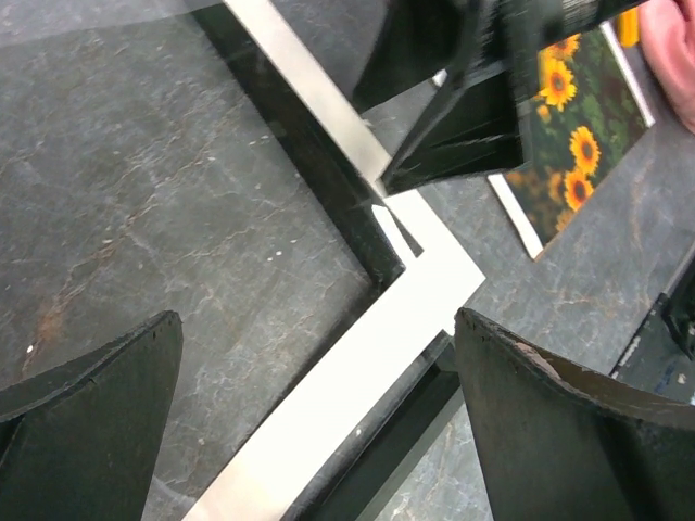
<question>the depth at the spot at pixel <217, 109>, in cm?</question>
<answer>29.2</answer>
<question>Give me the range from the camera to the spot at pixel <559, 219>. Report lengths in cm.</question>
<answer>45.5</answer>
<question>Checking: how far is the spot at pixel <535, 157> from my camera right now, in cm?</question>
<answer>44.9</answer>
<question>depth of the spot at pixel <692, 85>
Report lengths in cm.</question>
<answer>56.3</answer>
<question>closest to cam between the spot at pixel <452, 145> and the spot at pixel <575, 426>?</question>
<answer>spot at pixel <575, 426></answer>
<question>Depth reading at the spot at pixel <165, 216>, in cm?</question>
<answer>26.8</answer>
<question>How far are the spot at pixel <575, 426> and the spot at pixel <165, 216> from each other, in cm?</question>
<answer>24.3</answer>
